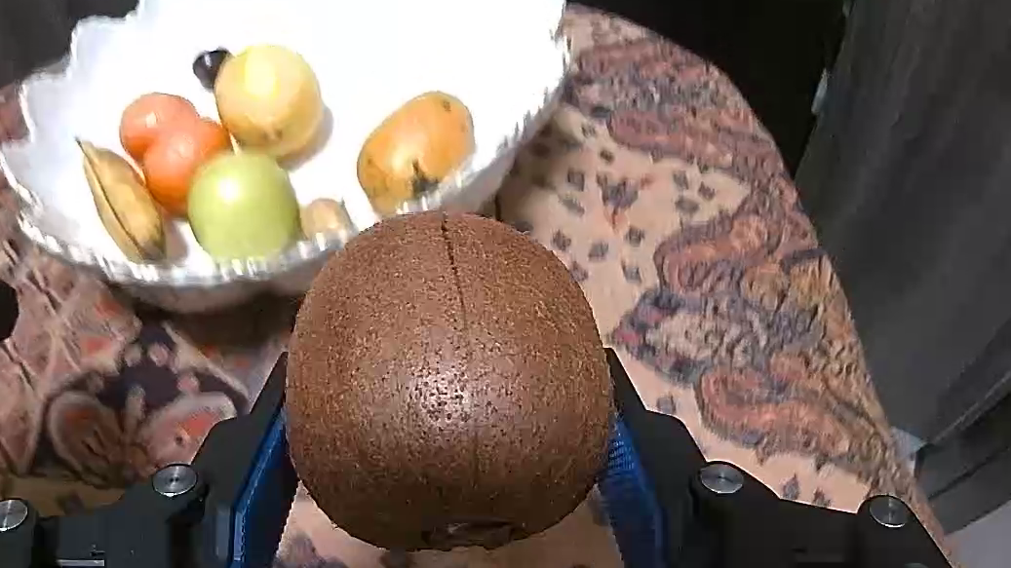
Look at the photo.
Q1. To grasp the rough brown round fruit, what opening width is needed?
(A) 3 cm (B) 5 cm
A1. B

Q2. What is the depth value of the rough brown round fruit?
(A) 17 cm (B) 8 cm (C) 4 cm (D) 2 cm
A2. B

